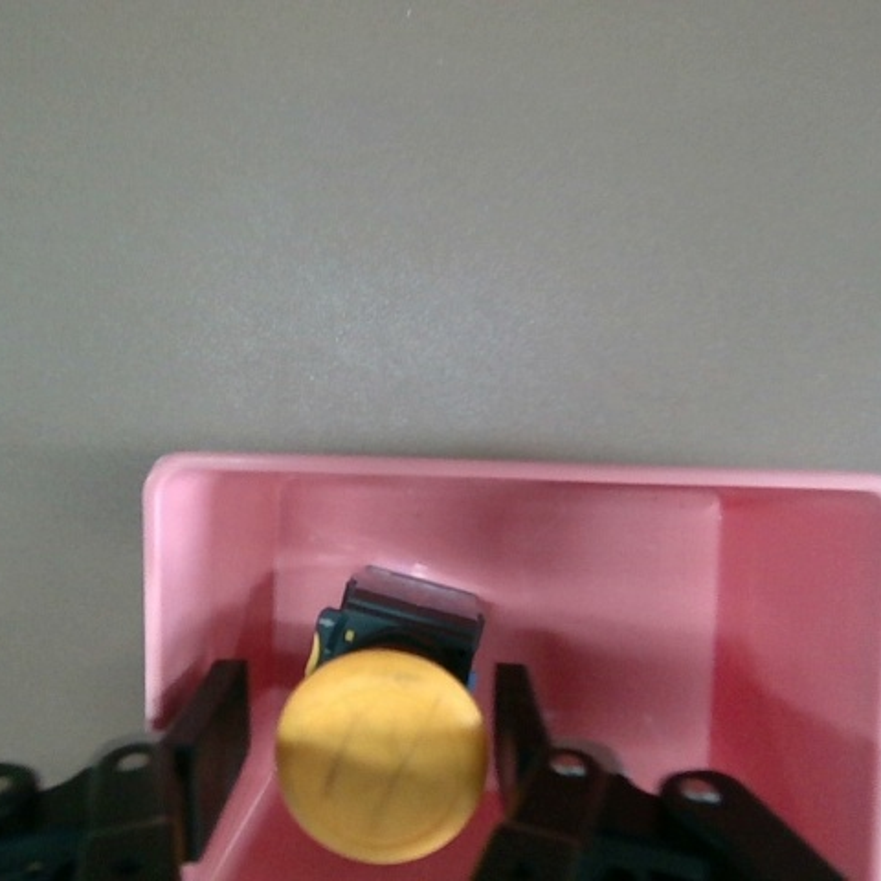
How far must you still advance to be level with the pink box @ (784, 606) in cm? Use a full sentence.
The approach depth from the fingertips to the pink box @ (784, 606) is about 0.8 centimeters.
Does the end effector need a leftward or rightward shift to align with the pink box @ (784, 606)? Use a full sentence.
To reach the pink box @ (784, 606), the hand has to go right.
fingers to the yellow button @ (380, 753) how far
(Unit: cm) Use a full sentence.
The yellow button @ (380, 753) lies roughly 3.5 centimeters from the fingertips.
